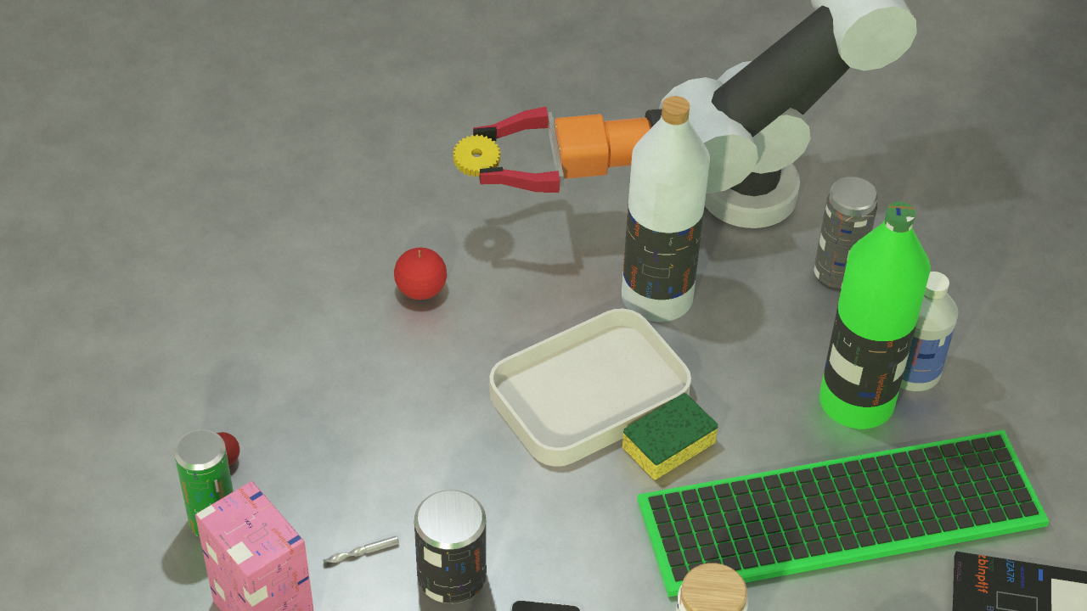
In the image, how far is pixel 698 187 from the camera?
81.63 inches

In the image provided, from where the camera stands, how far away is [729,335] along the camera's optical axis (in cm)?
221.4

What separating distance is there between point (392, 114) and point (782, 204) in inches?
21.12

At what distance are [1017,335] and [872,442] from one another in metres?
0.255

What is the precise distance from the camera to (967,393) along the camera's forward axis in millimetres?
2162

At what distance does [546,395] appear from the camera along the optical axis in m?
2.143

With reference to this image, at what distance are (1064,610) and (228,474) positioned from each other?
0.896m

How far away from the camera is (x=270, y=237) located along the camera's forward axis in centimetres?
230.7

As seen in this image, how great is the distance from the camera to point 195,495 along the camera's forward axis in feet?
6.361

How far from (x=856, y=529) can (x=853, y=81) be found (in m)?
0.759

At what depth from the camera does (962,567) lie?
1988 millimetres

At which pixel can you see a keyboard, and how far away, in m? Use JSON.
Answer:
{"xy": [842, 510], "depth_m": 2.026}

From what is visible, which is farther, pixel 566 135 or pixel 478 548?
pixel 566 135

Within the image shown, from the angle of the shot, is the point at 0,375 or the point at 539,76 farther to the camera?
the point at 539,76

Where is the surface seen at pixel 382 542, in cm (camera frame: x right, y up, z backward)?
(-17.4, -25.6, -199.4)

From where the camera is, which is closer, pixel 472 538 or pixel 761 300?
pixel 472 538

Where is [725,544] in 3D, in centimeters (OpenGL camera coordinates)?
(19.7, -25.8, -199.3)

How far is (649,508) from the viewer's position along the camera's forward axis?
6.647ft
